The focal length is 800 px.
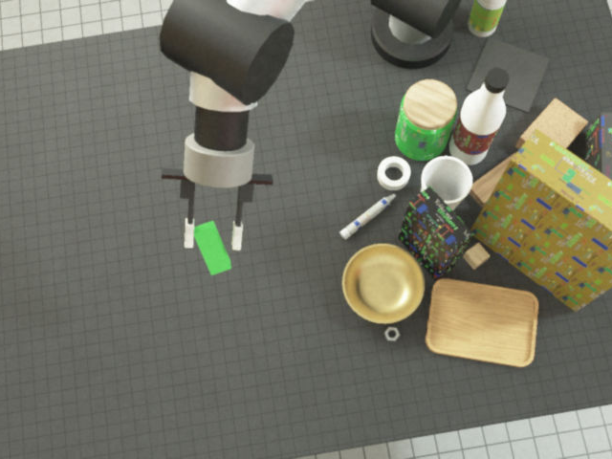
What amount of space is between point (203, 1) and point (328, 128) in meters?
0.474

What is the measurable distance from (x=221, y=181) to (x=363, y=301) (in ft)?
1.215

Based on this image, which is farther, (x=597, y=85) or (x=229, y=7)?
(x=597, y=85)

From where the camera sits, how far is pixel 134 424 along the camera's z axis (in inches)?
45.97

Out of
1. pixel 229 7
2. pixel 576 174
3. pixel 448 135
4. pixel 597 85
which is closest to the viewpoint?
pixel 229 7

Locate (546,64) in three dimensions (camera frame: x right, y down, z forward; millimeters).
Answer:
(396, -272, 1328)

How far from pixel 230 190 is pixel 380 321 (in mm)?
318

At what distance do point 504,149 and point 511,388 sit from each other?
1.239 ft

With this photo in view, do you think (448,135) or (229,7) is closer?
(229,7)

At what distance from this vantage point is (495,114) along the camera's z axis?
3.707ft

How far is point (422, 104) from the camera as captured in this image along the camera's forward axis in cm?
117.5

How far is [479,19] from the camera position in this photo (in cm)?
130.7

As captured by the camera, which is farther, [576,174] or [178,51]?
[576,174]

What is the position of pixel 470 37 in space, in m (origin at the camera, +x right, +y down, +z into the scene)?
(0.277, -0.322, 1.350)

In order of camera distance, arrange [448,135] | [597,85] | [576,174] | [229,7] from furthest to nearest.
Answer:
[597,85], [448,135], [576,174], [229,7]

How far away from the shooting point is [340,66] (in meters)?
1.339

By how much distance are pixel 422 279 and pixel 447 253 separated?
10.8 centimetres

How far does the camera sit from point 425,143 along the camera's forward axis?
1216 mm

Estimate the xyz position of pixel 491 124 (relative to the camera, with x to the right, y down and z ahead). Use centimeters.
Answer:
(26.4, -14.9, 114.5)

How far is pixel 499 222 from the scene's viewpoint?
113.5cm

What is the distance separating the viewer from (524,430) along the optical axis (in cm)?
184.2

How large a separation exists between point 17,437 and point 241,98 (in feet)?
2.086

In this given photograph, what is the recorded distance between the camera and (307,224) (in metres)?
1.256
